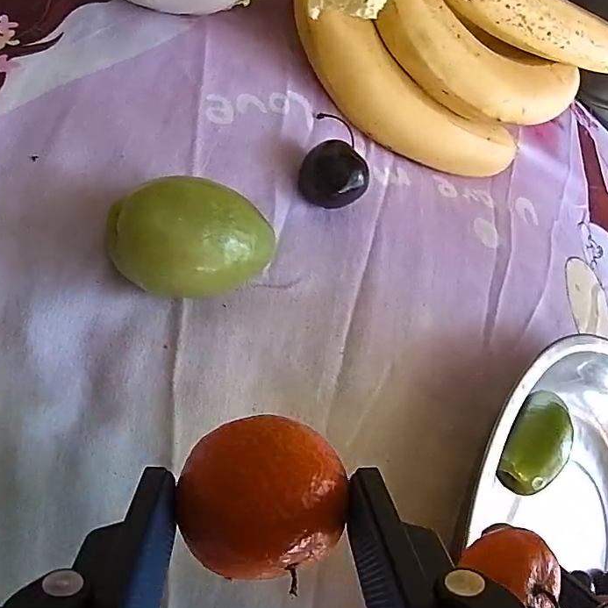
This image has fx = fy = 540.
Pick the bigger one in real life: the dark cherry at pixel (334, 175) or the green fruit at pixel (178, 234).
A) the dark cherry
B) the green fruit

B

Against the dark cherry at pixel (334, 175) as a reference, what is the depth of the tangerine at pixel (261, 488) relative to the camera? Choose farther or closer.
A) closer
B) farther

A

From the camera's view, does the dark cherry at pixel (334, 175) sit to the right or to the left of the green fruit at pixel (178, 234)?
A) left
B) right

B

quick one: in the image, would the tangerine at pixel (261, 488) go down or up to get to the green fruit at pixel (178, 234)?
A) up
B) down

A

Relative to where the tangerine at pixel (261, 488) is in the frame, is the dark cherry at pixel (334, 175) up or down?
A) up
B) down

A

